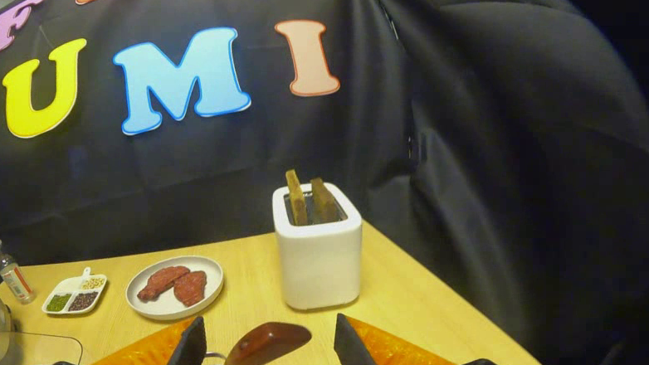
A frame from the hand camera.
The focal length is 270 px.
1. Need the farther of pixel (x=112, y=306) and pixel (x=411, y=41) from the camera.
Pixel (x=411, y=41)
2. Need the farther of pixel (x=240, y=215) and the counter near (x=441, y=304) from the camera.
Pixel (x=240, y=215)
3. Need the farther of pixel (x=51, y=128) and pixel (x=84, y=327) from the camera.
Pixel (x=51, y=128)
